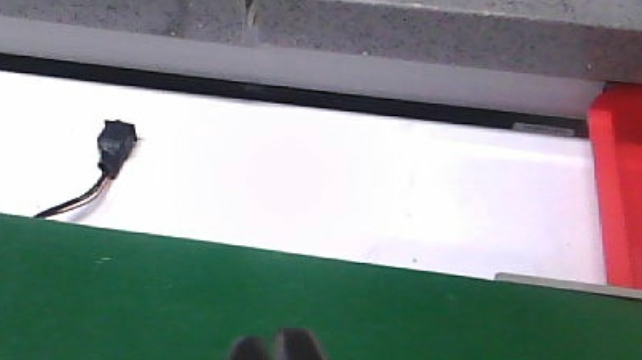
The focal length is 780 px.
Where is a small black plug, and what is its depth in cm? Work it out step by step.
Pixel: (117, 140)
Edges: (102, 169), (125, 122)
Size in the image = sqrt((125 - 102)**2 + (169 - 122)**2) = 52 px
Actual size ~ 3.6 cm
Depth = focal length * actual size / size in the image = 780 * 3.6 / 52 = 54.0 cm
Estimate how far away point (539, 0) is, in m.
0.457
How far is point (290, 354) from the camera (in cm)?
10.4
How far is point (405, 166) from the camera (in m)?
0.499
